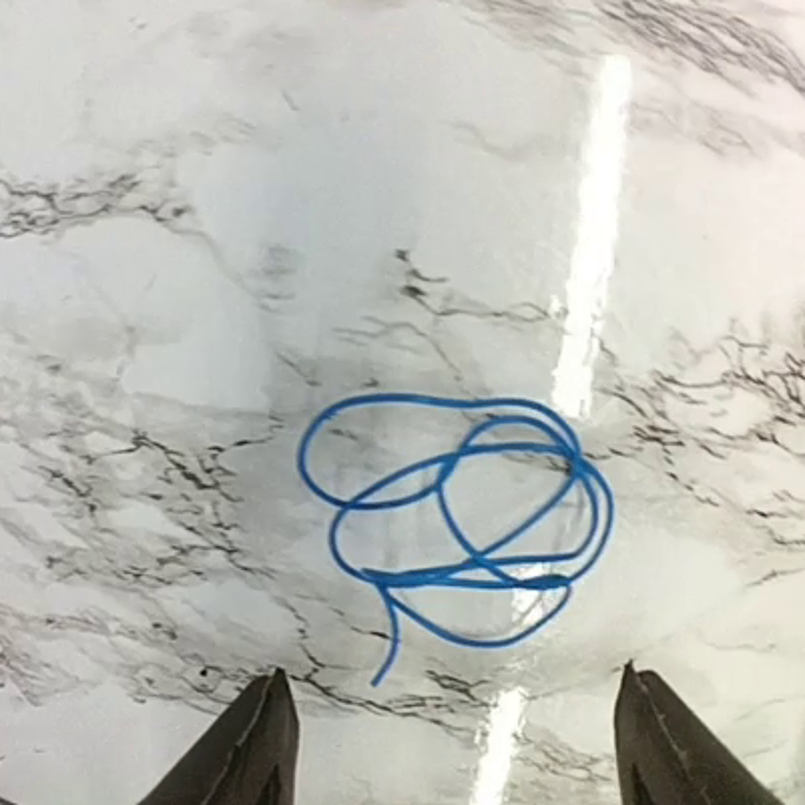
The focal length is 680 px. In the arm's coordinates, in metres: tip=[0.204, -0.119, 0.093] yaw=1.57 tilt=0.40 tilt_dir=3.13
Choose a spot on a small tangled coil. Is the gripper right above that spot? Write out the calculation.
Small tangled coil: pixel (488, 569)
Going straight down, the gripper lands at: (455, 542)
Error right in the picture ≈ 0.009 m
Error up in the picture ≈ -0.008 m
Picture right, in the arm's axes = (cos(yaw), sin(yaw)) = (cos(1.57), sin(1.57)) = (0.001, 1.000)
Picture up, in the arm's axes = (-sin(yaw), cos(yaw)) = (-1.000, 0.001)
Move = error right × picture right + error up × picture up = 0.009 × (0.001, 1.000) + (-0.008) × (-1.000, 0.001) = (0.008, 0.009) m
Goal = tip + move = (0.204, -0.119) + (0.008, 0.009) = (0.212, -0.110) m
Distance to move = √(0.008² + 0.009²) = 0.012 m
Lined up (within 0.02 m)? 0.012 < 0.02, so yes
